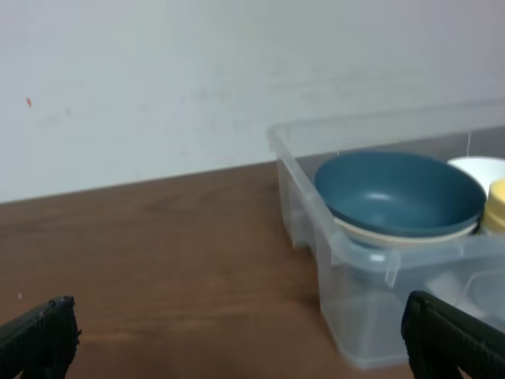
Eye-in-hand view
Is the dark teal bowl @ [400, 194] inside 20 cm of the manipulator's finger tips?
no

